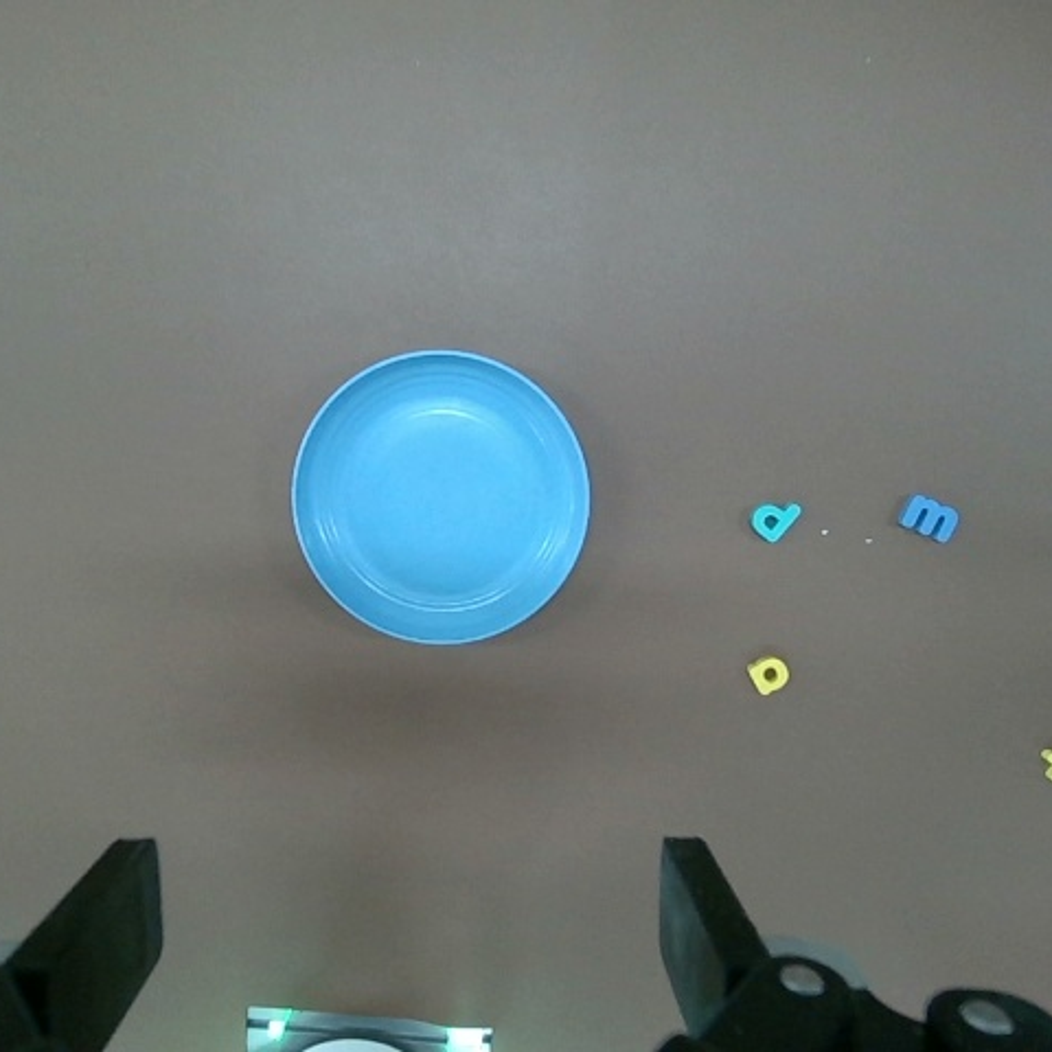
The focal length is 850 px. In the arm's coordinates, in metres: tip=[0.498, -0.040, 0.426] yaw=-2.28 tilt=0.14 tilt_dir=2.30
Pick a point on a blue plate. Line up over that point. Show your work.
Blue plate: at (443, 494)
Spot straight below the gripper: (462, 487)
Offset right in the picture ≈ -0.013 m
Offset up in the picture ≈ -0.005 m
Picture right, in the arm's axes = (cos(yaw), sin(yaw)) = (cos(-2.28), sin(-2.28)) = (-0.651, -0.759)
Picture up, in the arm's axes = (-sin(yaw), cos(yaw)) = (0.759, -0.651)
Move = offset right · picture right + offset up · picture up = -0.013 · (-0.651, -0.759) + (-0.005) · (0.759, -0.651) = (0.005, 0.013) m
Target = tip + move = (0.498, -0.040) + (0.005, 0.013) = (0.503, -0.027) m
Length of the move = √(0.005² + 0.013²) = 0.014 m
Lined up before moving (within 0.02 m)? 0.014 < 0.02, so yes
